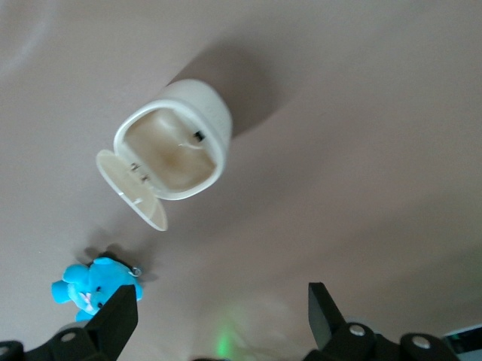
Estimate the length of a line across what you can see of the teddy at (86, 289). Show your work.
Real span ≈ 21.6 cm
Endpoints: (56, 301), (139, 269)
Apparent span = √((139 − 56)² + (301 − 269)²) = 89 px
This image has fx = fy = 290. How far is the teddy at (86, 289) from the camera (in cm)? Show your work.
Depth = focal length × real span / apparent span = 290 × 21.6 / 89 = 70.4 cm
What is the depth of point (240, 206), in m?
0.578
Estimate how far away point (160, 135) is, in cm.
41.4
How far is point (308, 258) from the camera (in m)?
0.641
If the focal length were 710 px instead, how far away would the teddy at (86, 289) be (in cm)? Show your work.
Depth = focal length × real span / apparent span = 710 × 21.6 / 89 = 172.3 cm
